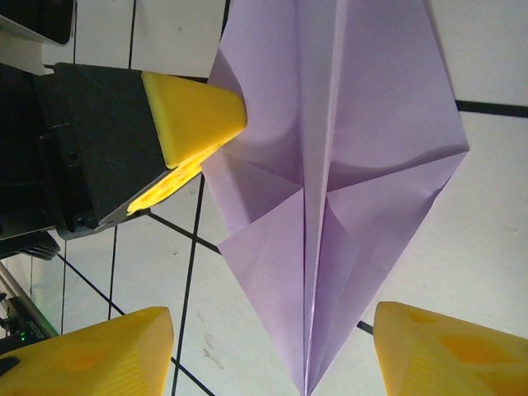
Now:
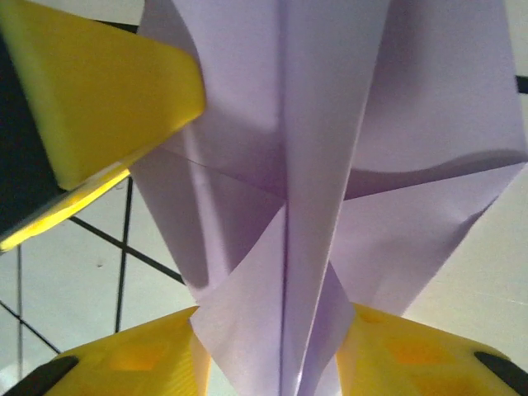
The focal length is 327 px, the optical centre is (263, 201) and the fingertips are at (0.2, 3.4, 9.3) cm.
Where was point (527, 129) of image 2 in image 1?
[465, 130]
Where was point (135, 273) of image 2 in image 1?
[201, 258]
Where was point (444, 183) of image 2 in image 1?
[414, 169]
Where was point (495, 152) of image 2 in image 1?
[446, 147]
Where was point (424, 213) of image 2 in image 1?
[402, 192]
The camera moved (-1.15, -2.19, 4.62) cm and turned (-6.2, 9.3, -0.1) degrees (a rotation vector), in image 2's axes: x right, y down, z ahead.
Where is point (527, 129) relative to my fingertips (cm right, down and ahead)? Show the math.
Same point in image 1: (465, 130)
Lens distortion: small
Corrected for the turn = (465, 130) rotated by (6.2, -9.3, 0.1) degrees = (402, 100)
Disparity in x = 402 − 527 = -125 px
Pixels from centre = 402 − 263 = 139 px
Depth = (focal length × move right − pixels from centre × move ahead) ÷ disparity = (327 × (-1.15) − 139 × 4.62) ÷ (-125) = (-376.05 − 642.18) ÷ (-125) = -1018.23 ÷ (-125) = 8.1 cm
Right of the camera = (x − centre x) × depth ÷ focal length = (527 − 263) × 8.1 ÷ 327 = 6.5 cm
Down from the camera = (y − centre y) × depth ÷ focal length = (129 − 201) × 8.1 ÷ 327 = -1.8 cm
Offset = (right, down, depth) − fingertips = (6.5, -1.8, 8.1) − (0.2, 3.4, 9.3) = (6.3, -5.2, -1.2) cm
Is that point where the fingertips would close? no
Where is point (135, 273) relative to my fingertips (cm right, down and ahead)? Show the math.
Same point in image 1: (201, 258)
Lens distortion: small
Corrected for the turn = (201, 258) rotated by (6.2, -9.3, 0.1) degrees = (145, 224)
Disparity in y = 224 − 273 = -49 px
Pixels from centre = 224 − 201 = 23 px
Depth = (focal length × move down − pixels from centre × move ahead) ÷ disparity = (327 × (-2.19) − 23 × 4.62) ÷ (-49) = (-716.13 − 106.26) ÷ (-49) = -822.39 ÷ (-49) = 16.8 cm
Right of the camera = (x − centre x) × depth ÷ focal length = (135 − 263) × 16.8 ÷ 327 = -6.6 cm
Down from the camera = (y − centre y) × depth ÷ focal length = (273 − 201) × 16.8 ÷ 327 = 3.7 cm
Offset = (right, down, depth) − fingertips = (-6.6, 3.7, 16.8) − (0.2, 3.4, 9.3) = (-6.8, 0.3, 7.5) cm
Is that point where the fingertips would close? no
